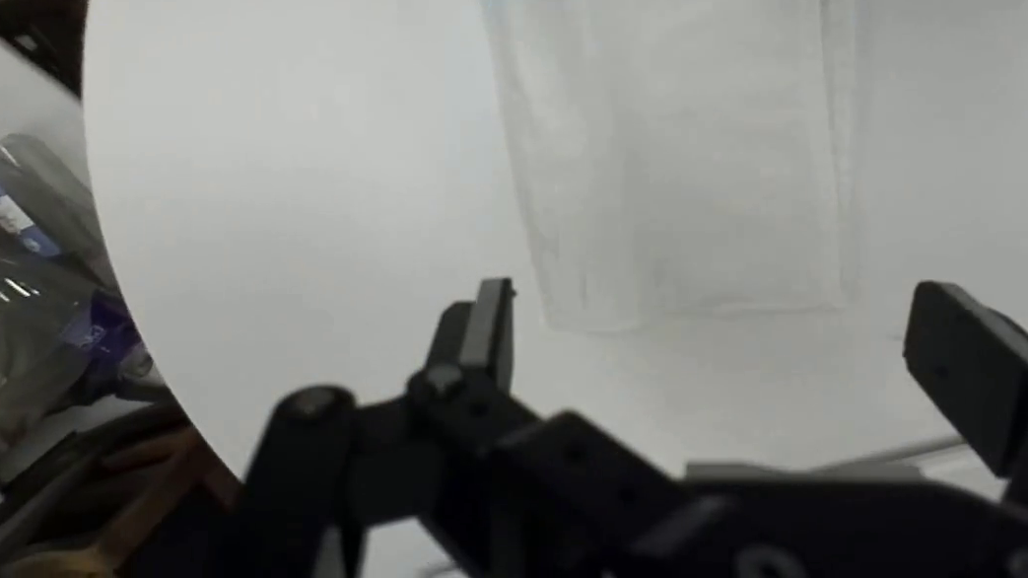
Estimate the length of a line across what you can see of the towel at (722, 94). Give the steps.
True size ≈ 21.2 cm
Opposite edges: (501, 99), (846, 92)
Size in the image = sqrt((846 - 501)^2 + (99 - 92)^2) = 345 px
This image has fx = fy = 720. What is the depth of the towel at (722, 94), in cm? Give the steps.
Distance = focal length * true size / size in the image = 720 * 21.2 / 345 = 44.2 cm
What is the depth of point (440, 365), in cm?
11.7
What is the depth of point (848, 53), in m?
0.418
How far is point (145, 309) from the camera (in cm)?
61.0
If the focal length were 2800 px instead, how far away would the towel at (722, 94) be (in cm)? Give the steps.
Distance = focal length * true size / size in the image = 2800 * 21.2 / 345 = 172.1 cm
